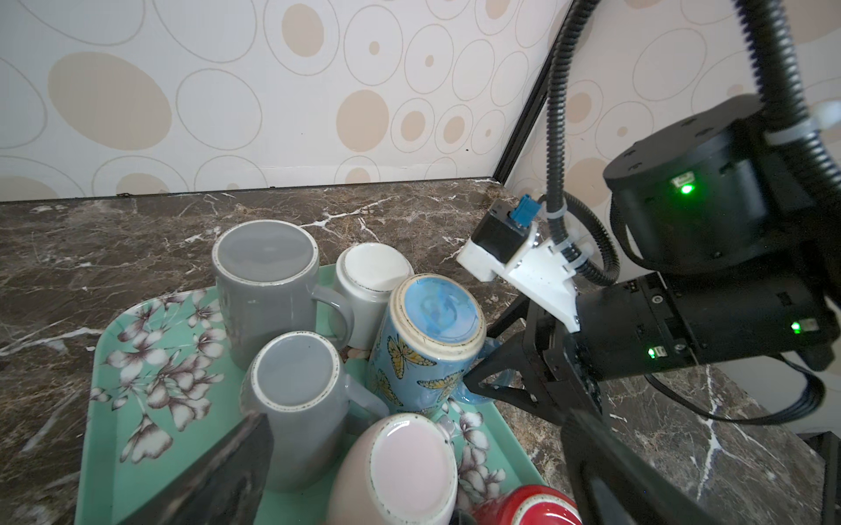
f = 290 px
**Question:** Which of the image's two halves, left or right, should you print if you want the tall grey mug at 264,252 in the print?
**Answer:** left

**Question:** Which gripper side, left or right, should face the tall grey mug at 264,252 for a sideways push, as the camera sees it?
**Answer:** left

